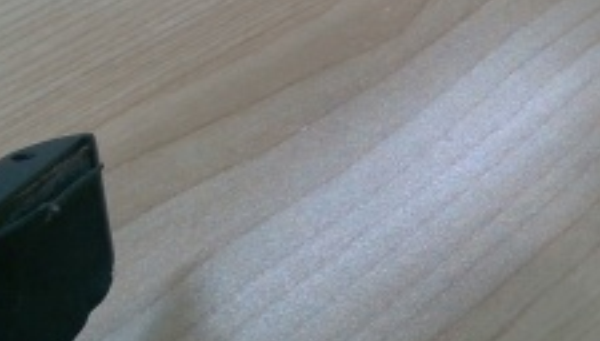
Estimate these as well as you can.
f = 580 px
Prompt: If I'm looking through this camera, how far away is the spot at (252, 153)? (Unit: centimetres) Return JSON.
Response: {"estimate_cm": 12.8}

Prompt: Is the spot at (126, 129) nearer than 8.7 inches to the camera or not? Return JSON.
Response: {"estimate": true}

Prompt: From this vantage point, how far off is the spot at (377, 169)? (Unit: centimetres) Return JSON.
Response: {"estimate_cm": 12.3}

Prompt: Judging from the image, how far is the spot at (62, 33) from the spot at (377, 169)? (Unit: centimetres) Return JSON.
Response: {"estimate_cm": 8.6}

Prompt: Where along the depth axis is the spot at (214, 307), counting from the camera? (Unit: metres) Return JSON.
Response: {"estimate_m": 0.114}

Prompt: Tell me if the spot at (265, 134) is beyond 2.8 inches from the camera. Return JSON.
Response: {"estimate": true}

